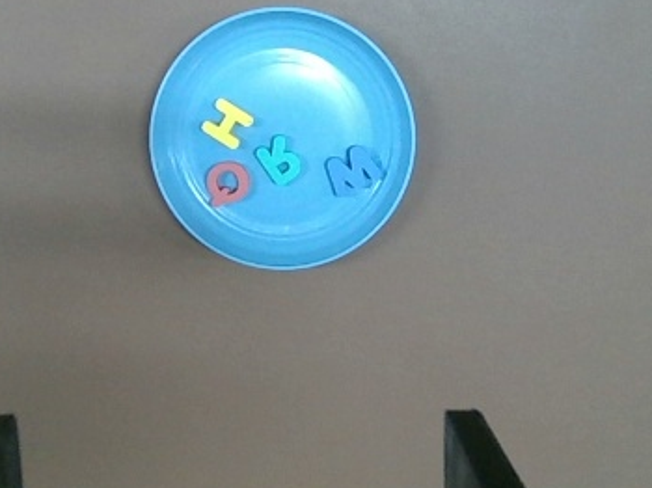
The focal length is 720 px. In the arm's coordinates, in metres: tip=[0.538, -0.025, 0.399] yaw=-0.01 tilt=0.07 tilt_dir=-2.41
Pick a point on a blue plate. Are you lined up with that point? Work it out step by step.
Blue plate: pixel (284, 114)
Spot straight below the gripper: (287, 154)
Error right in the picture ≈ -0.002 m
Error up in the picture ≈ 0.030 m
Picture right, in the arm's axes = (cos(yaw), sin(yaw)) = (cos(-0.01), sin(-0.01)) = (1.000, -0.010)
Picture up, in the arm's axes = (-sin(yaw), cos(yaw)) = (0.010, 1.000)
Move = error right · picture right + error up · picture up = -0.002 · (1.000, -0.010) + 0.030 · (0.010, 1.000) = (-0.002, 0.030) m
New position = tip + move = (0.538, -0.025) + (-0.002, 0.030) = (0.536, 0.005) m
Length of the move = √((-0.002)² + 0.030²) = 0.030 m
Lined up (within 0.02 m)? 0.030 ≥ 0.02, so no
